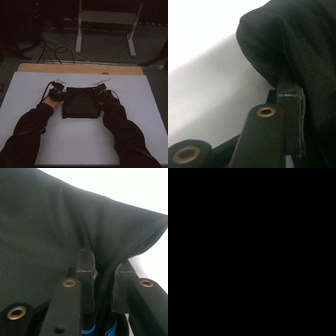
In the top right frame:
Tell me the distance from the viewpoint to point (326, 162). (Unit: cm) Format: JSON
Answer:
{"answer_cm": 8.4}
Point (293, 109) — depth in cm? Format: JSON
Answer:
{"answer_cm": 7.8}
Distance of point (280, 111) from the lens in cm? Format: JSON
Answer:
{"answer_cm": 7.2}
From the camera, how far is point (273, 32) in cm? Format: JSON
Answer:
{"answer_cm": 9.8}
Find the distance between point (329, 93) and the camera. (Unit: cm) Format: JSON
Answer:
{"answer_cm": 8.4}
